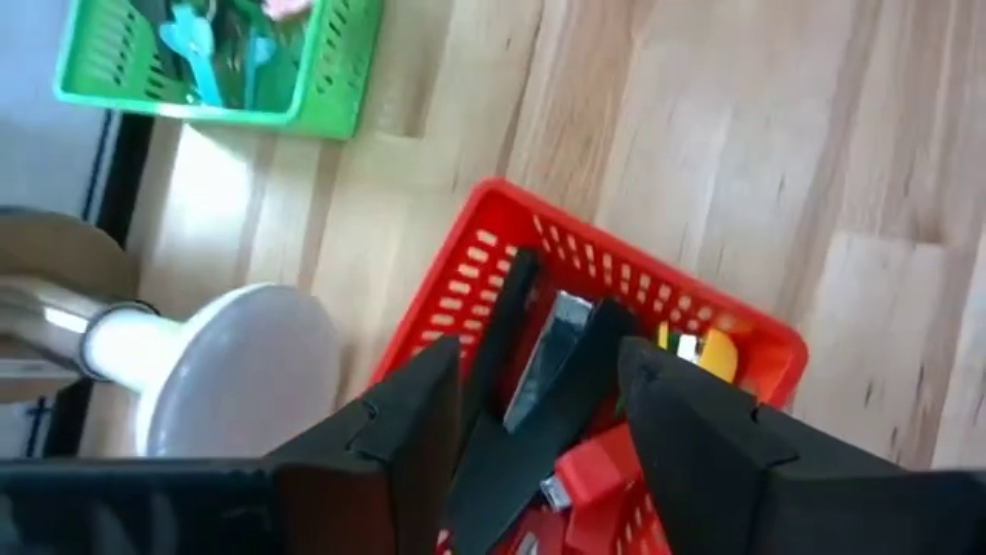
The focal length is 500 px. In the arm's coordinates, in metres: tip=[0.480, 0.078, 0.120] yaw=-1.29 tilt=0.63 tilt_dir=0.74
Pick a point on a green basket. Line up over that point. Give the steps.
Green basket: at (111, 77)
Where the gripper would land: (596, 377)
Offset right in the picture ≈ -0.248 m
Offset up in the picture ≈ 0.160 m
Picture right, in the arm's axes = (cos(yaw), sin(yaw)) = (cos(-1.29), sin(-1.29)) = (0.277, -0.961)
Picture up, in the arm's axes = (-sin(yaw), cos(yaw)) = (0.961, 0.277)
Move = offset right × picture right + offset up × picture up = -0.248 × (0.277, -0.961) + 0.160 × (0.961, 0.277) = (0.085, 0.283) m
Goal = tip + move = (0.480, 0.078) + (0.085, 0.283) = (0.565, 0.361) m
Length of the move = √(0.085² + 0.283²) = 0.295 m
Lined up to begin with (within 0.02 m)? 0.295 ≥ 0.02, so no
